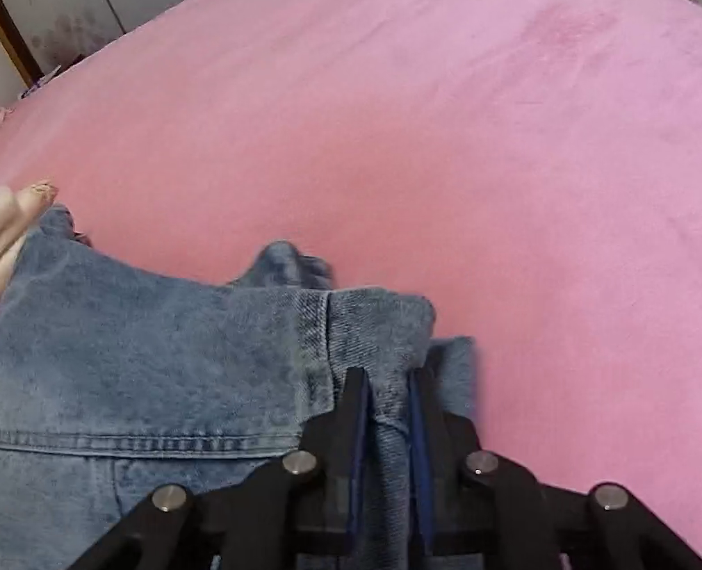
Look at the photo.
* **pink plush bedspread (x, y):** (596,123)
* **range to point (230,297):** 0.19 metres
